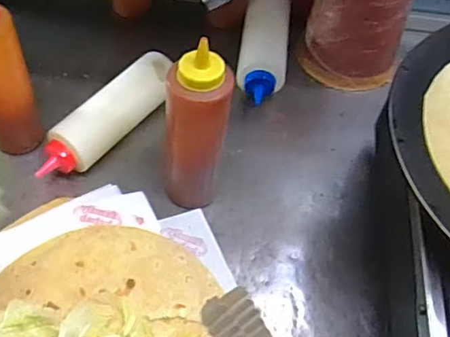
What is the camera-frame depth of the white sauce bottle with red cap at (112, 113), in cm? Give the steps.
Edge pixels: (35, 174), (172, 64)
Physical size across the line of sight ≈ 20.9 cm
Size in pixels = √((172 - 35)² + (174 - 64)²) = 176 px
Focal length ≈ 510 px
Distance from the camera = focal length × physical size / size in pixels = 510 × 20.9 / 176 = 60.6 cm
